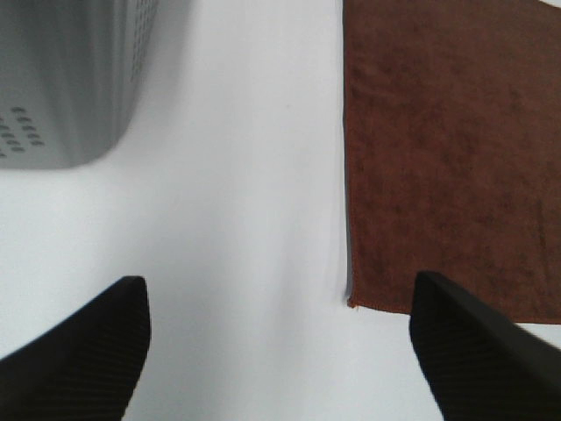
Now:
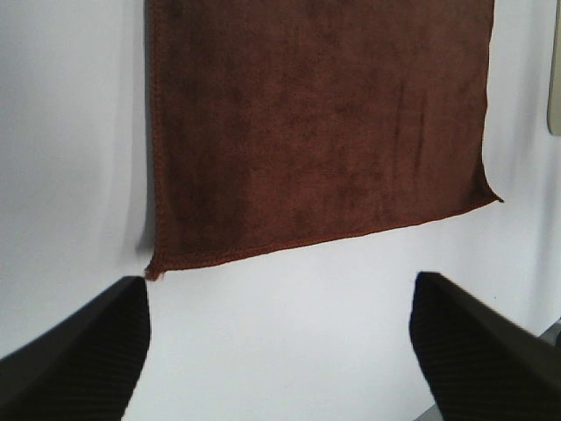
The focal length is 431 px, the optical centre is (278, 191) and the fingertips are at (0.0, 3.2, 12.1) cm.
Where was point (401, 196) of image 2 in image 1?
[558, 294]
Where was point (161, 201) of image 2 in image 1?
[355, 268]
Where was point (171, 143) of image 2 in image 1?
[360, 234]
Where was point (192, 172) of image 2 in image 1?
[373, 252]
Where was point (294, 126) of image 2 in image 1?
[442, 229]
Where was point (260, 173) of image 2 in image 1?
[419, 258]
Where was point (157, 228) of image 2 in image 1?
[353, 282]
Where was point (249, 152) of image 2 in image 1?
[410, 243]
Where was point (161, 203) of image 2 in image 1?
[355, 269]
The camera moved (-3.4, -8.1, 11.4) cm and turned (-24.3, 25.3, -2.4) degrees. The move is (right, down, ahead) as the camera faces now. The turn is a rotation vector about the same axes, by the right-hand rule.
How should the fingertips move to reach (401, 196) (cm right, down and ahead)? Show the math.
Match in image 1: (558, 294)
Lens distortion: small
With the camera's turn undone = (558, 294) rotated by (24.3, -25.3, 2.4) degrees = (333, 110)
Shift in y = 110 - 196 = -86 px
Pixels from centre = 110 - 191 = -81 px
Depth = (focal length · move down - pixels from centre · move ahead) / shift = (431 · (-8.1) - (-81) · 11.4) / (-86) = (-3491.1 - (-923.4)) / (-86) = -2567.7 / (-86) = 29.9 cm
Right of the camera = (x - centre x) · depth / focal length = (401 - 278) · 29.9 / 431 = 8.5 cm
Down from the camera = (y - centre y) · depth / focal length = (196 - 191) · 29.9 / 431 = 0.3 cm
From the fingertips = (right, down, depth) - fingertips = (8.5, 0.3, 29.9) - (0.0, 3.2, 12.1) = (8.5, -2.9, 17.8) cm
Between the fingers? no
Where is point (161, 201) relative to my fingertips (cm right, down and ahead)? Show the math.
Match in image 1: (355, 268)
Lens distortion: small
With the camera's turn undone = (355, 268) rotated by (24.3, -25.3, 2.4) degrees = (158, 78)
Shift in y = 78 - 201 = -123 px
Pixels from centre = 78 - 191 = -113 px
Depth = (focal length · move down - pixels from centre · move ahead) / shift = (431 · (-8.1) - (-113) · 11.4) / (-123) = (-3491.1 - (-1288.2)) / (-123) = -2202.9 / (-123) = 17.9 cm
Right of the camera = (x - centre x) · depth / focal length = (161 - 278) · 17.9 / 431 = -4.9 cm
Down from the camera = (y - centre y) · depth / focal length = (201 - 191) · 17.9 / 431 = 0.4 cm
From the fingertips = (right, down, depth) - fingertips = (-4.9, 0.4, 17.9) - (0.0, 3.2, 12.1) = (-4.9, -2.8, 5.8) cm
Between the fingers? no
